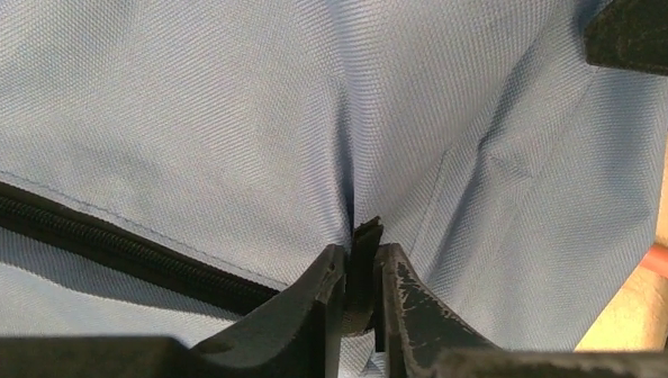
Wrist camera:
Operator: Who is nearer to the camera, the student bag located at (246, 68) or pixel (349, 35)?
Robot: Going with pixel (349, 35).
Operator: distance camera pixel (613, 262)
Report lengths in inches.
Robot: The depth is 6.4 inches.
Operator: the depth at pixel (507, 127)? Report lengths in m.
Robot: Pixel (507, 127) sits about 0.147 metres away.
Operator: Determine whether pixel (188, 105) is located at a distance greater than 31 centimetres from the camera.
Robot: Nope.
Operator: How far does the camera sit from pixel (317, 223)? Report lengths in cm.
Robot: Depth: 15.6 centimetres.
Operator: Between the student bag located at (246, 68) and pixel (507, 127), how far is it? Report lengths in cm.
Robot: Around 8.3 centimetres, point to point.
